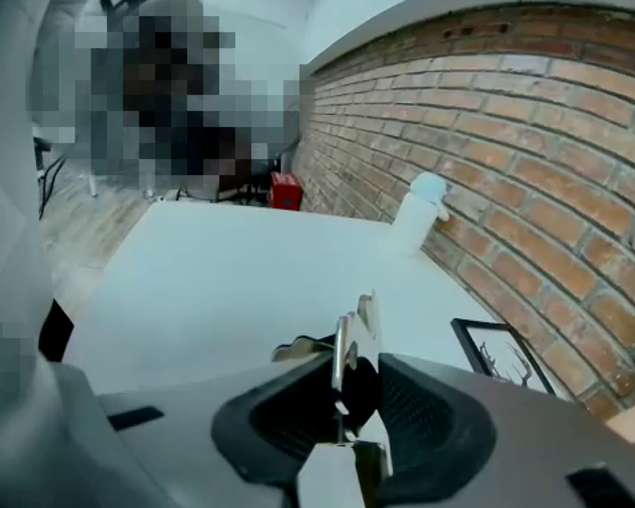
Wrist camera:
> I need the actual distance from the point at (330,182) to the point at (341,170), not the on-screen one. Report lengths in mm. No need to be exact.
123 mm
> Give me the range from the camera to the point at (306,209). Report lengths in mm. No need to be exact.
1389 mm
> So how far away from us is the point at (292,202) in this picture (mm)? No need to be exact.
1539 mm
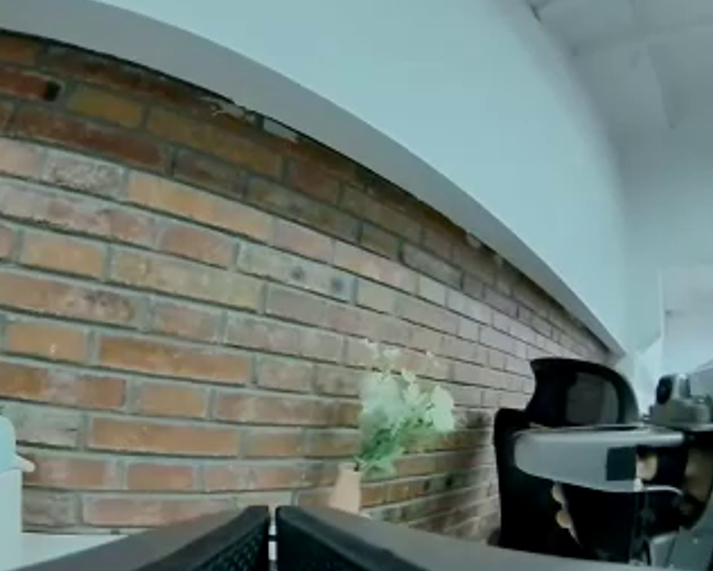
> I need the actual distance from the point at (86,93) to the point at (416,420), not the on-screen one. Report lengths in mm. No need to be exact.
690 mm
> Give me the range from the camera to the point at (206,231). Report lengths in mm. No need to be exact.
473 mm
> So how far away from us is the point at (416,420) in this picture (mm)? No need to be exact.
502 mm
